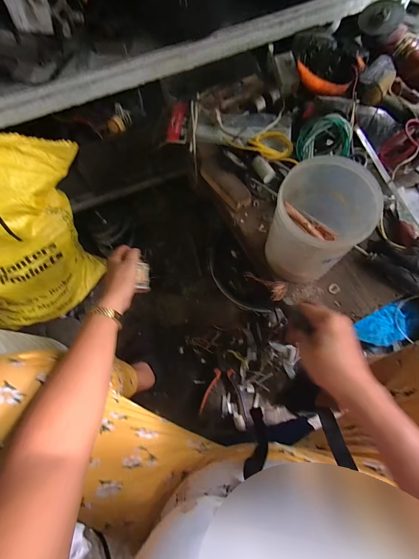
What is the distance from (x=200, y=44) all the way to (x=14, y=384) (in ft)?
2.475

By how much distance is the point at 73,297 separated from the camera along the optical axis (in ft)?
2.581

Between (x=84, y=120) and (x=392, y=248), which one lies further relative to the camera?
(x=84, y=120)

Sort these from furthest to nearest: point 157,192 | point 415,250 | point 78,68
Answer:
point 157,192 > point 78,68 > point 415,250

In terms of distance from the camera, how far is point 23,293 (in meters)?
0.675

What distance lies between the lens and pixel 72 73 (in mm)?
587

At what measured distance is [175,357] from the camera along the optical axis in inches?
31.08

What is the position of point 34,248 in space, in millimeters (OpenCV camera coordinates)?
(-413, -74, 643)

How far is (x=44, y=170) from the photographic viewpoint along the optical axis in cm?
56.8

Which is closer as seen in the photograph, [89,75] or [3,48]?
[3,48]

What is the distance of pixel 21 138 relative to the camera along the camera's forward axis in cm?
53.7

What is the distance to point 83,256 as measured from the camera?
83.4cm

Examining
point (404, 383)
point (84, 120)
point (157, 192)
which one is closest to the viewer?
point (404, 383)

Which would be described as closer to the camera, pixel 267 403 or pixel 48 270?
pixel 48 270

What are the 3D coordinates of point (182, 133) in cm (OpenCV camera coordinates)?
(-5.9, -31.7, 59.2)

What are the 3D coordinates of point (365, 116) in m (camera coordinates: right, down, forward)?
(0.329, -0.345, 0.577)

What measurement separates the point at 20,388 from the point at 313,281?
47.8 centimetres

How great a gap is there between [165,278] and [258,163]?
1.602 ft

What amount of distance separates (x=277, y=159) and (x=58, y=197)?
0.526 metres

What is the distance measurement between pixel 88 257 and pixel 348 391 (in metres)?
0.800

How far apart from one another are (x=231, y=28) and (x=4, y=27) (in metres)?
0.448

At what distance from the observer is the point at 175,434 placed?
1.461 ft

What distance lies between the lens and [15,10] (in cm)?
49.3
